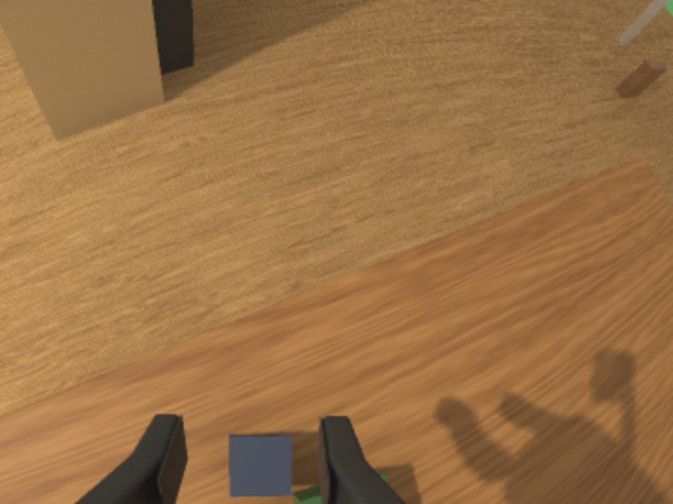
the surface at (83, 70) → the block at (259, 465) length = 114 centimetres.
the surface at (516, 439) → the surface at (582, 47) length = 244 centimetres.
the surface at (598, 145) → the surface at (353, 370) length = 192 centimetres.
the surface at (83, 141) → the surface at (235, 124) length = 47 centimetres.
greater camera distance (the block at (259, 465), the surface at (582, 47)) = The surface at (582, 47).
the surface at (235, 124) or the surface at (83, 70) nearer camera = The surface at (83, 70).
